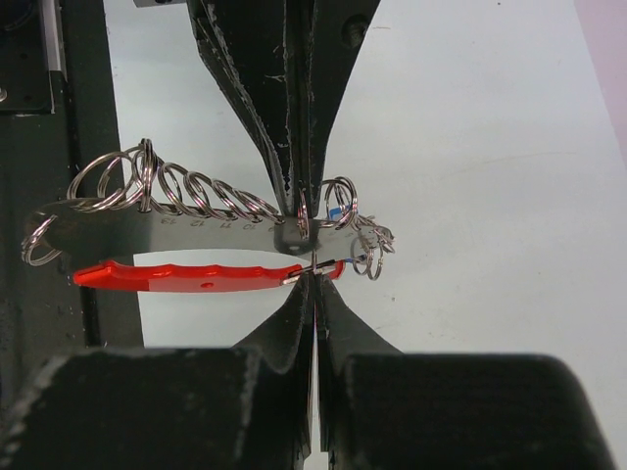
Q1. For this image, determine the depth of point x=431, y=202. Use millimetres. No need to be exact.
A1. 456

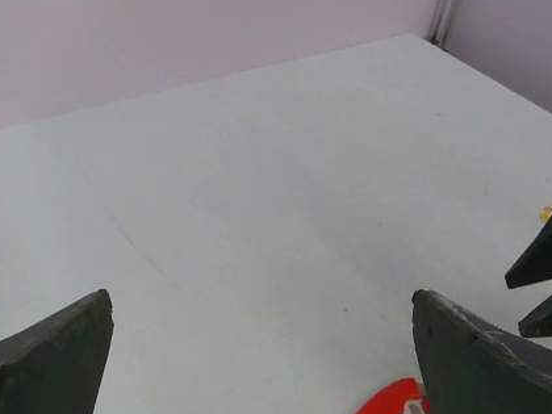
Q2. For this image, determine the depth of point x=389, y=65. Use millimetres. No need to be exact.
A2. 885

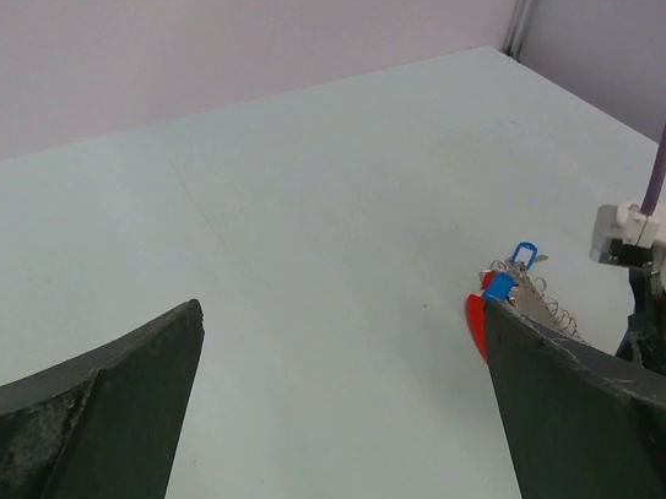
Q3. For this image, determine the depth of point x=107, y=450. Use millimetres. No need to be exact.
A3. 92

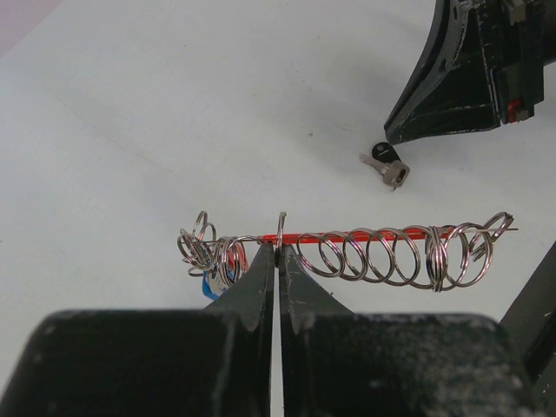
Q4. For this image, determine the depth of point x=2, y=281. Use millimetres. No need to be exact.
A4. 371

